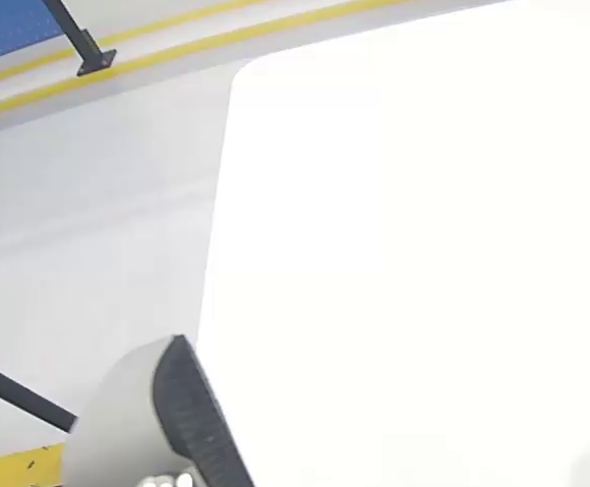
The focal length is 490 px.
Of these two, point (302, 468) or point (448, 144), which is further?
point (448, 144)

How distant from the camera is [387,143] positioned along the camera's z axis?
31.4 centimetres

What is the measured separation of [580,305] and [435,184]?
11.1 cm

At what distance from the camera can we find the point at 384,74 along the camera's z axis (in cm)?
37.1

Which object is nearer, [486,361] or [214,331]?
[486,361]

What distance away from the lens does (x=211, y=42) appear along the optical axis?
1.760m

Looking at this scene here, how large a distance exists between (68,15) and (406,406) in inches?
70.60

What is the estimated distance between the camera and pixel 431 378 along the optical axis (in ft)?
0.634

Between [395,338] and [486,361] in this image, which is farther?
[395,338]

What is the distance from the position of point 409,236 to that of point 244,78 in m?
0.222

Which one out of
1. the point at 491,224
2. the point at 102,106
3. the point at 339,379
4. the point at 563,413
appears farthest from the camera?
the point at 102,106

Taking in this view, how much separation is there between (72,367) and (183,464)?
109.9 centimetres

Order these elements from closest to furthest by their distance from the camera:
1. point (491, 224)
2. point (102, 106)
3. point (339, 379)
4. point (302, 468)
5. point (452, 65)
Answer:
point (302, 468) < point (339, 379) < point (491, 224) < point (452, 65) < point (102, 106)

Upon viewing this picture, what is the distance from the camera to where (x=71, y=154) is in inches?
62.66

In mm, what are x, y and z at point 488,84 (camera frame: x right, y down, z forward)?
(126, -107, 328)

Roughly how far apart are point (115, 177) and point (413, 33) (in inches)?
47.10

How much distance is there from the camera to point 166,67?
1770 millimetres

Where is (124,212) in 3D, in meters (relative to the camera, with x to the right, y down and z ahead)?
(-0.406, -0.066, 1.357)

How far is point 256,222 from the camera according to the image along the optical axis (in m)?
0.298

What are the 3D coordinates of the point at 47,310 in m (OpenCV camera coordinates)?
(-0.538, 0.153, 1.208)

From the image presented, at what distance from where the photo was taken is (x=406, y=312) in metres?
0.221

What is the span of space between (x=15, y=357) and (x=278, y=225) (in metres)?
1.060

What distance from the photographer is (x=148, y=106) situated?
5.406 feet
